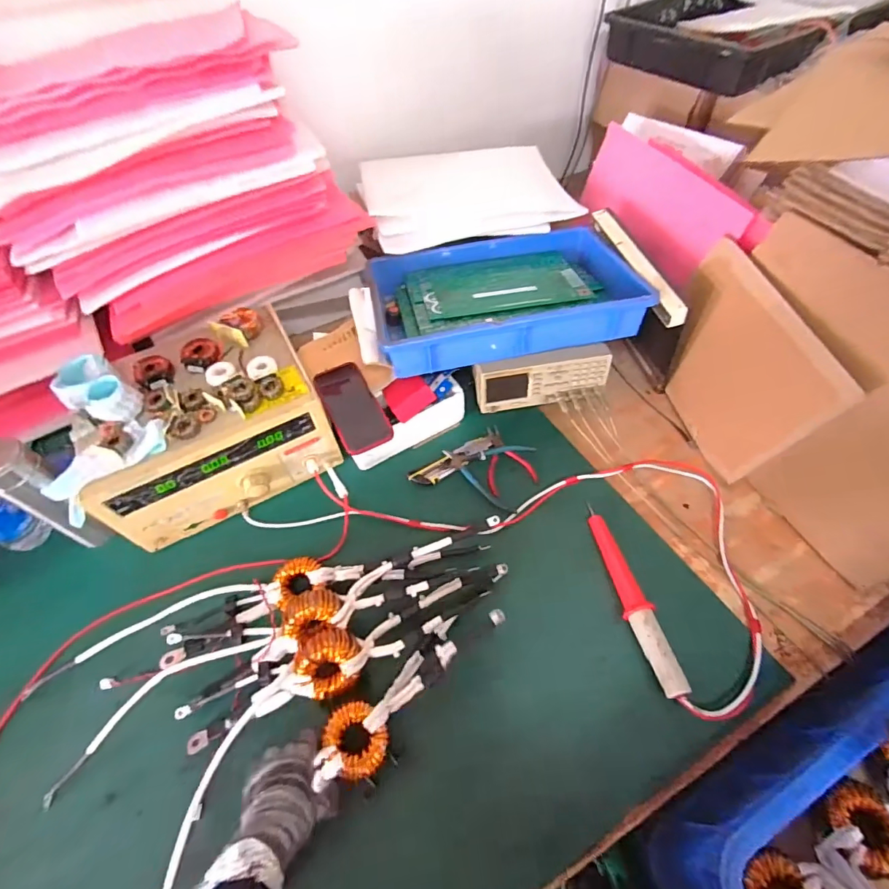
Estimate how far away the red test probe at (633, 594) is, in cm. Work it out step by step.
Edges: (588, 517), (684, 697)
Actual size ≈ 27.5 cm
Size in pixels = sqrt((684 - 588)^2 + (697 - 517)^2) = 204 px
Focal length ≈ 450 px
Distance from the camera = focal length * actual size / size in pixels = 450 * 27.5 / 204 = 60.7 cm
